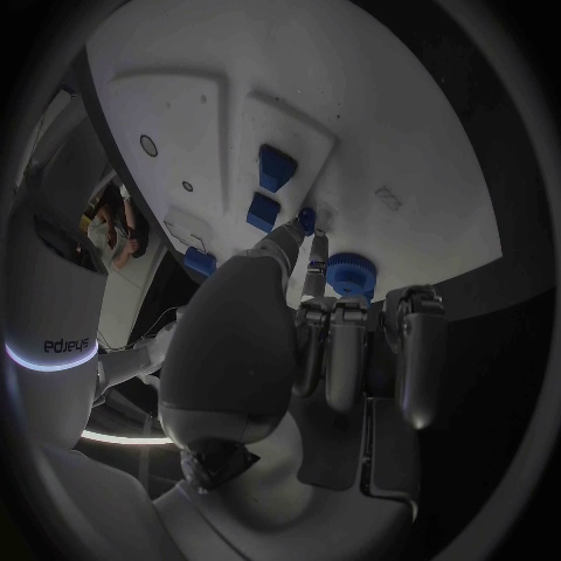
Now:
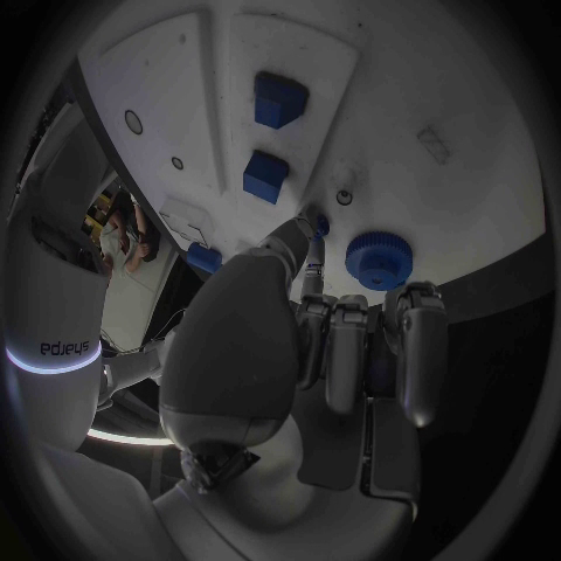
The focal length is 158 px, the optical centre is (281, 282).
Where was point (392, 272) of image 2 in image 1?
[358, 284]
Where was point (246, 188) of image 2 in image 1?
[248, 221]
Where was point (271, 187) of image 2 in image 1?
[267, 224]
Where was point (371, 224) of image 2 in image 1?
[342, 248]
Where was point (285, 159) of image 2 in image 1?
[278, 201]
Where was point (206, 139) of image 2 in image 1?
[216, 176]
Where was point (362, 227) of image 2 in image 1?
[336, 249]
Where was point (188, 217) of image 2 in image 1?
[191, 229]
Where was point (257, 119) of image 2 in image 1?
[262, 184]
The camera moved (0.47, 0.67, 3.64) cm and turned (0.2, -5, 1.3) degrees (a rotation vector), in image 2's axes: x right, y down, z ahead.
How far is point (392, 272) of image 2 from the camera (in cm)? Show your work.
Match in image 1: (358, 284)
Lens distortion: too large to triangulate
Estimated depth ≈ 10.8 cm
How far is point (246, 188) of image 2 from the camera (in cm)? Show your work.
Match in image 1: (248, 221)
Lens distortion: too large to triangulate
Estimated depth ≈ 8.6 cm
